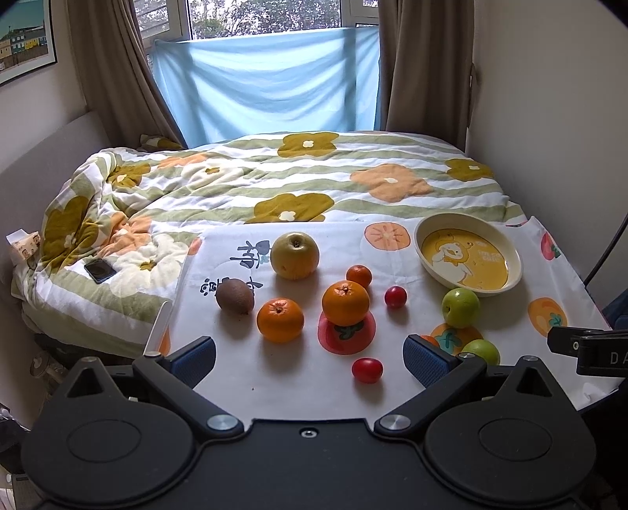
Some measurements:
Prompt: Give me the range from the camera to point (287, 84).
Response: 142 centimetres.

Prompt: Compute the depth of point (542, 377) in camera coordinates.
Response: 7 centimetres.

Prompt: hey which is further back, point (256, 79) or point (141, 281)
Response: Point (256, 79).

